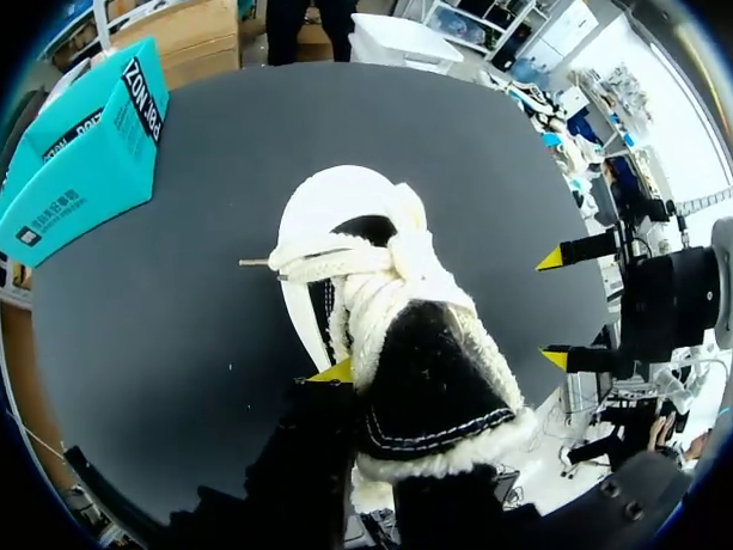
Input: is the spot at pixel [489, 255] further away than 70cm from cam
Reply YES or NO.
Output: NO.
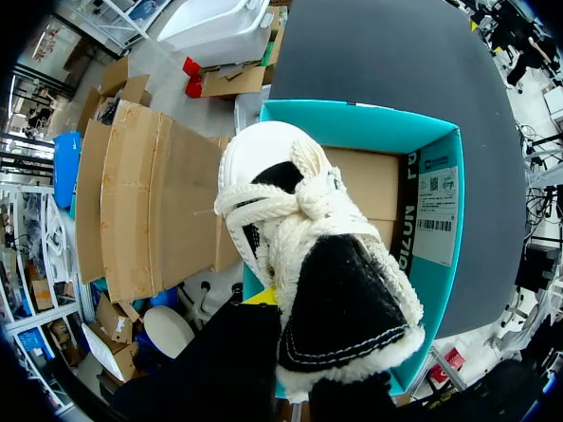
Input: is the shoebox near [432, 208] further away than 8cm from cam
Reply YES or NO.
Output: YES.
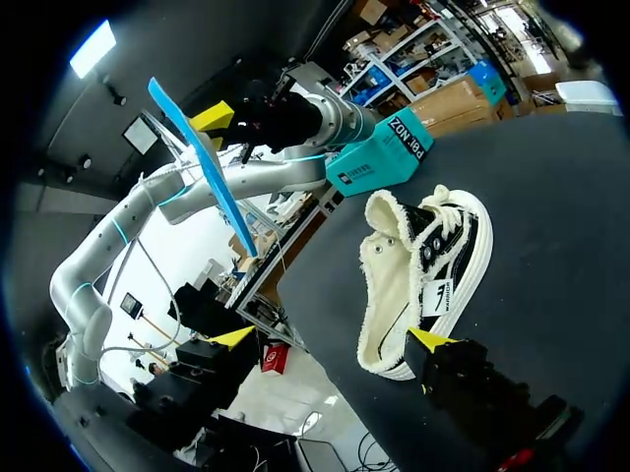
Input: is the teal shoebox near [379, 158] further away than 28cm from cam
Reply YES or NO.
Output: YES.
